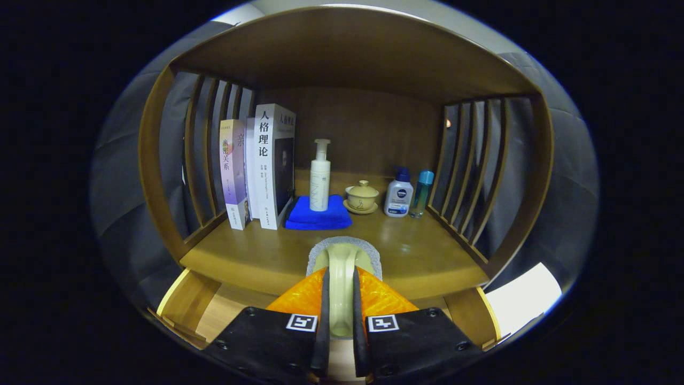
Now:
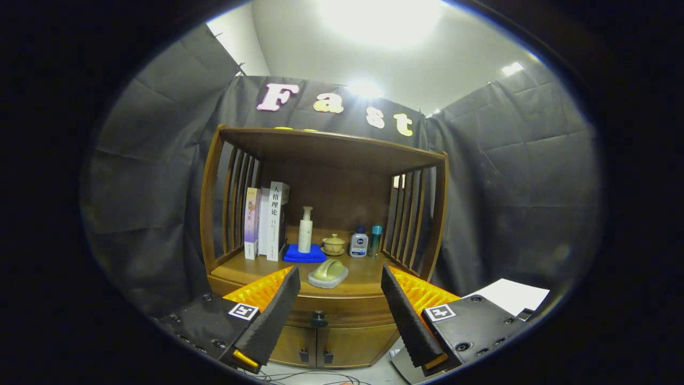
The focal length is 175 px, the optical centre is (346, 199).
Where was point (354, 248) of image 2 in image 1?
[391, 203]
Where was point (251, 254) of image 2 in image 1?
[238, 222]
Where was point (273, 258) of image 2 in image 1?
[270, 224]
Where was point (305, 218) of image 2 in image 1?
[320, 157]
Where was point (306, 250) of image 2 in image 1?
[322, 207]
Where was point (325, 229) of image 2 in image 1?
[350, 173]
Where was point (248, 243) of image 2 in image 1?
[230, 205]
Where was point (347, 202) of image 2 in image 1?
[382, 136]
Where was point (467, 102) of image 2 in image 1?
out of view
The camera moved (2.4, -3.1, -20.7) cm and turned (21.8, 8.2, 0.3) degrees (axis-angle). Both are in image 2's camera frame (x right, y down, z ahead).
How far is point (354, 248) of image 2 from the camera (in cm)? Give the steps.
Same point in image 1: (391, 203)
Lens distortion: too large to triangulate
Estimated depth ≈ 59.0 cm
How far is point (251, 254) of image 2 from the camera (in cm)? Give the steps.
Same point in image 1: (238, 222)
Lens distortion: too large to triangulate
Estimated depth ≈ 42.7 cm
